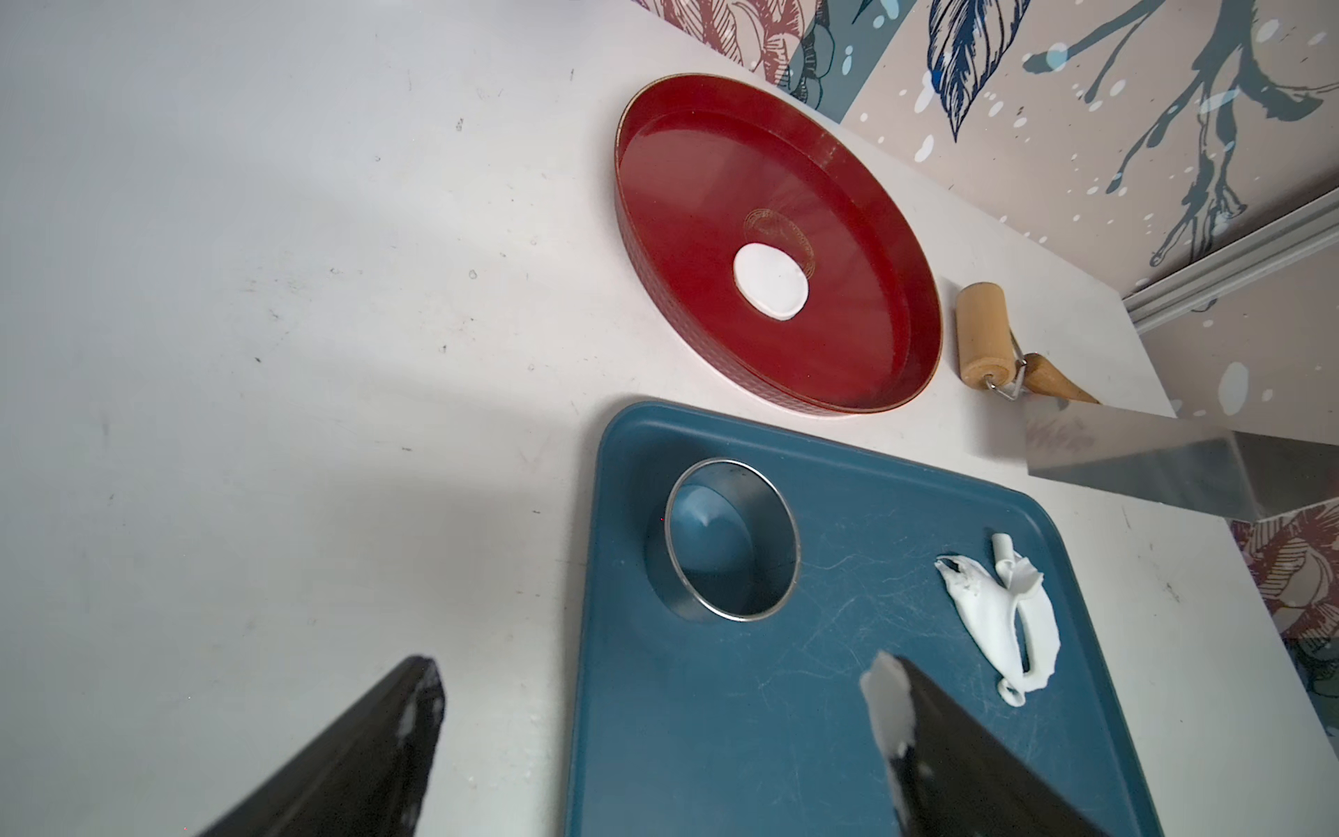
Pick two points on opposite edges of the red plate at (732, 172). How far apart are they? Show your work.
Physical size ≈ 29.5 cm
Opposite edges: (627, 106), (916, 394)
Size in the image = √((916 − 627)² + (394 − 106)²) = 408 px
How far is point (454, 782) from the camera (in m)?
0.175
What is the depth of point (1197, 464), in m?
0.303
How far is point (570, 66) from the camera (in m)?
0.369
